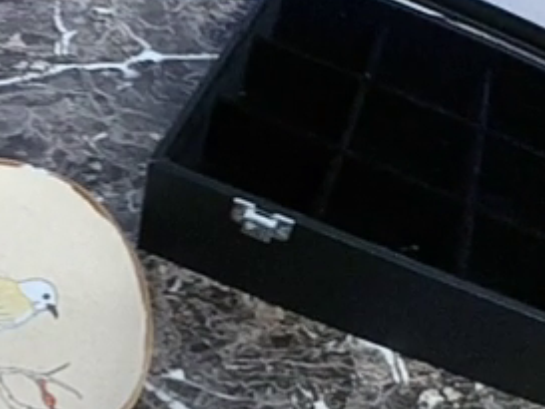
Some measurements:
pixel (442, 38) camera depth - 49.5 centimeters
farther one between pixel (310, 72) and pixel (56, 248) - Pixel (310, 72)
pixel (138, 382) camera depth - 31.7 centimeters
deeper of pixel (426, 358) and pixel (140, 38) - Pixel (140, 38)
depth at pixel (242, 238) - 35.9 centimeters
